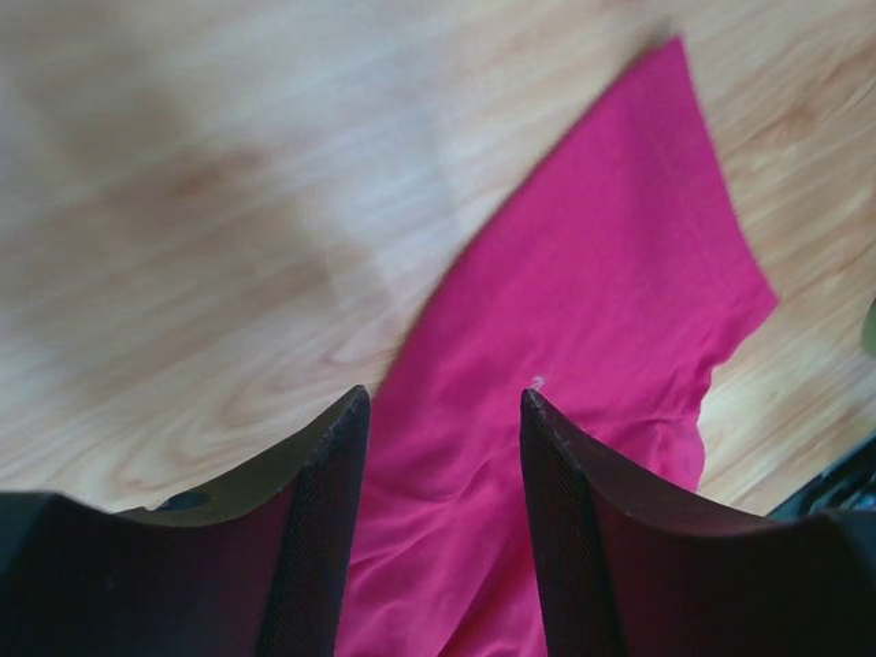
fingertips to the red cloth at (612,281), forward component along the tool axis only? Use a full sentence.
Along the gripper's pointing direction, the red cloth at (612,281) lies ahead of the fingertips by 3 inches.
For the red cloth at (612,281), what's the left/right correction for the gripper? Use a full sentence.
I need to move sideways to line up with the red cloth at (612,281), and the move is 3 inches right.
